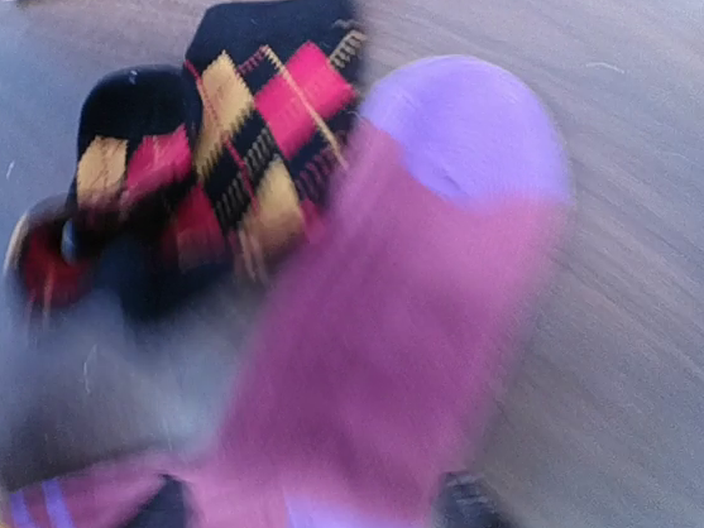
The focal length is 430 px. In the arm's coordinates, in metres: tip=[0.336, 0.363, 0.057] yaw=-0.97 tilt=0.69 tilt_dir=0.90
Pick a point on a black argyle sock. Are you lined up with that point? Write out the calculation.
Black argyle sock: pixel (211, 171)
Where the gripper would land if lowered vertically: (343, 462)
Error right in the image ≈ -0.048 m
Error up in the image ≈ 0.108 m
Image right, in the arm's axes = (cos(yaw), sin(yaw)) = (cos(-0.97), sin(-0.97)) = (0.565, -0.825)
Image up, in the arm's axes = (-sin(yaw), cos(yaw)) = (0.825, 0.565)
Move = error right * image right + error up * image up = -0.048 * (0.565, -0.825) + 0.108 * (0.825, 0.565) = (0.062, 0.101) m
Goal = tip + move = (0.336, 0.363) + (0.062, 0.101) = (0.398, 0.464) m
Distance to move = sqrt(0.062^2 + 0.101^2) = 0.119 m
Lined up (within 0.02 m)? 0.119 >= 0.02, so no
